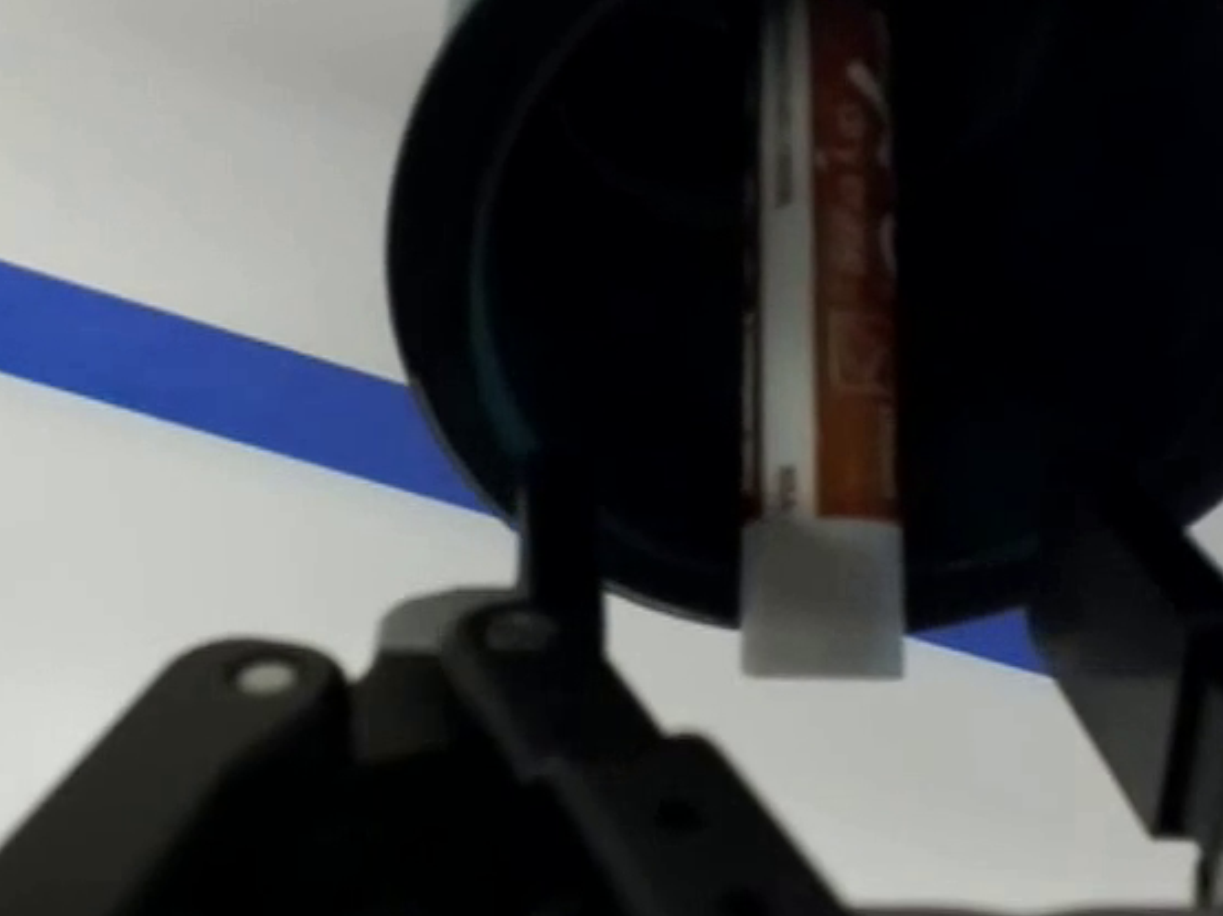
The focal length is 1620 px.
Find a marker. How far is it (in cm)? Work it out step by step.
Pixel: (822, 259)
Endpoints: (756, 301), (895, 301)
Apparent span = 895 − 756 = 139 px
True span ≈ 1.6 cm
Depth = focal length × true span / apparent span = 1620 × 1.6 / 139 = 18.6 cm
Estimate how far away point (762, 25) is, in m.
0.198
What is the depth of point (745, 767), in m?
0.341
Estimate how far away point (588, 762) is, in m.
0.101
